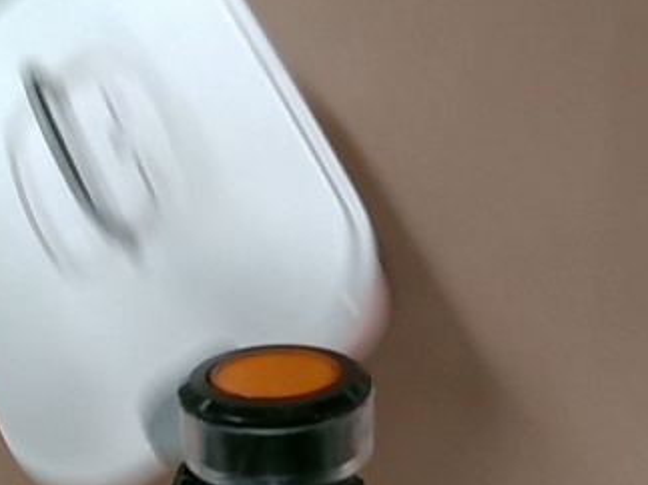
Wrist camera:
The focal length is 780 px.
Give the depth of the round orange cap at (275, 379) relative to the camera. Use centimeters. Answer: 14.1 centimeters
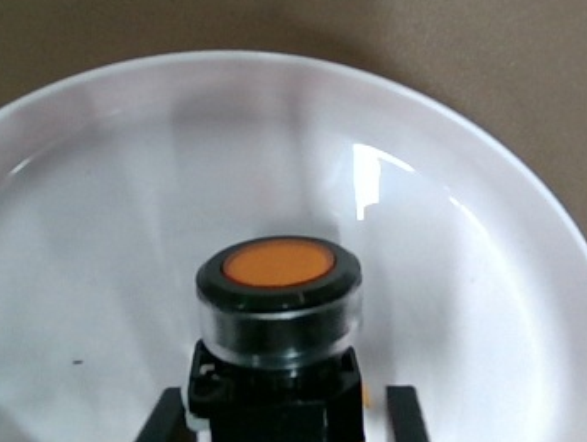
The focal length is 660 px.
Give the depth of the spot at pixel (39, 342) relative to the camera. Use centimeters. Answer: 15.6 centimeters
